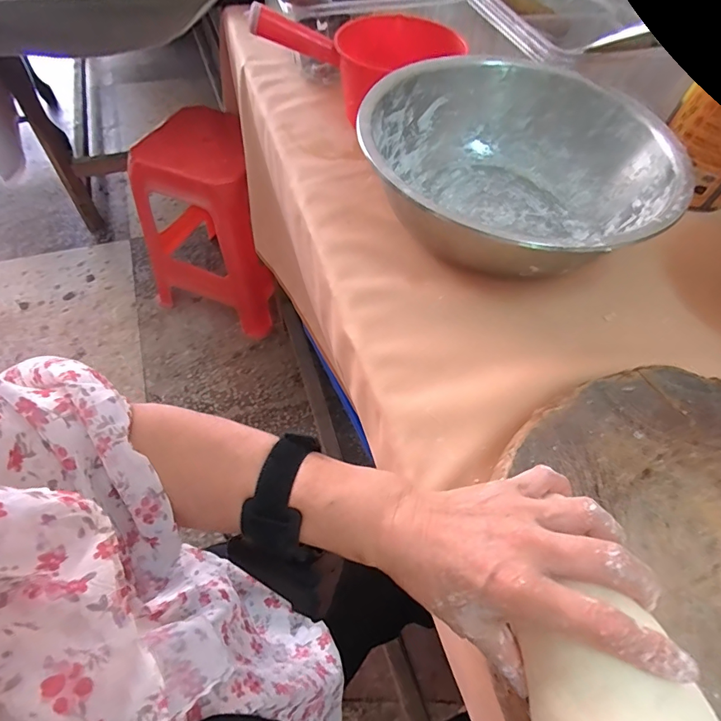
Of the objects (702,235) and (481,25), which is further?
(481,25)

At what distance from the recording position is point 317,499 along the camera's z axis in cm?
24.2

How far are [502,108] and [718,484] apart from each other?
50.6cm

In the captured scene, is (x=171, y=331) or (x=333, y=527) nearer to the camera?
(x=333, y=527)

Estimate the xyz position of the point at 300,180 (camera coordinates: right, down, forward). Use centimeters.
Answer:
(-7.8, -23.2, 55.5)

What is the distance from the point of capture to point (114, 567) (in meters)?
0.173

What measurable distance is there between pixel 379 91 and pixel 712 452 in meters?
0.477

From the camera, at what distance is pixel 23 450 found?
0.198 m

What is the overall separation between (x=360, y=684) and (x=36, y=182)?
1.927 metres

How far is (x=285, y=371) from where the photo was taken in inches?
48.32

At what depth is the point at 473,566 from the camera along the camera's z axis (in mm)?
215

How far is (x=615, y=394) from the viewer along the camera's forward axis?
35.9 centimetres

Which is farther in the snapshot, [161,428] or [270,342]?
[270,342]

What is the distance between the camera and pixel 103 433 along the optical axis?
219mm

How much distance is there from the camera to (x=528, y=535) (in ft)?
0.716

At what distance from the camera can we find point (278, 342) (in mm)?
1279

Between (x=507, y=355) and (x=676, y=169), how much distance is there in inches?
10.39

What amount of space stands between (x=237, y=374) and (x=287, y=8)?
2.853 feet

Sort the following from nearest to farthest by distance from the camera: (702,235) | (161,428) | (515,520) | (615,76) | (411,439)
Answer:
1. (515,520)
2. (161,428)
3. (411,439)
4. (702,235)
5. (615,76)

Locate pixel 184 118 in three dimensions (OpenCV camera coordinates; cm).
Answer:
(-40.5, -55.7, 98.6)

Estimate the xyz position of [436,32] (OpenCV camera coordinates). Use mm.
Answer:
(120, -519, 677)

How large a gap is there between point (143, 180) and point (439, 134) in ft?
2.393

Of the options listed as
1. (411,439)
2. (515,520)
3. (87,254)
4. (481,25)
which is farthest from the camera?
(87,254)
